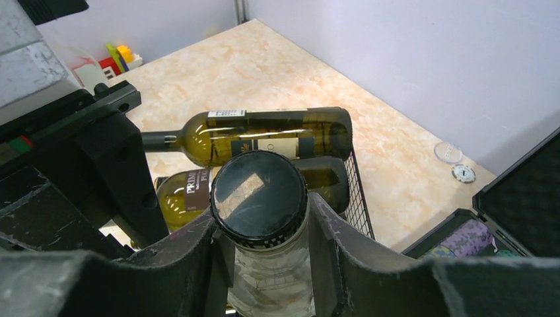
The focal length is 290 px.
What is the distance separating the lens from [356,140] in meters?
0.565

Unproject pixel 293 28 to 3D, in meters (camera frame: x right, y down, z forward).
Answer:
(0.035, -0.345, 0.741)

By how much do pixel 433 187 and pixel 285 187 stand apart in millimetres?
486

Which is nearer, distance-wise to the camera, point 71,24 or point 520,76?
point 520,76

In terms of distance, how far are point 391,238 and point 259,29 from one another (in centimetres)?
66.3

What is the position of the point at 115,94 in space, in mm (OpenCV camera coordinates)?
(-72, -29, 124)

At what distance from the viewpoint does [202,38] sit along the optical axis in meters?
0.848

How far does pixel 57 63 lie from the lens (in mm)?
67

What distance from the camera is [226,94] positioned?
65.0cm

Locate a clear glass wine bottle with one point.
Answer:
(259, 194)

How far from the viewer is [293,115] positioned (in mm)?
355

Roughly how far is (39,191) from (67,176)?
2.1cm

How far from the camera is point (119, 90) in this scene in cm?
12.6

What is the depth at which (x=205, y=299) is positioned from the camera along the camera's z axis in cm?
7.2

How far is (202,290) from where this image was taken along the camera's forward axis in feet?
0.229

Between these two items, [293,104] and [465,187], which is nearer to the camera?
[465,187]

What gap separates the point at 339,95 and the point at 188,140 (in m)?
0.401
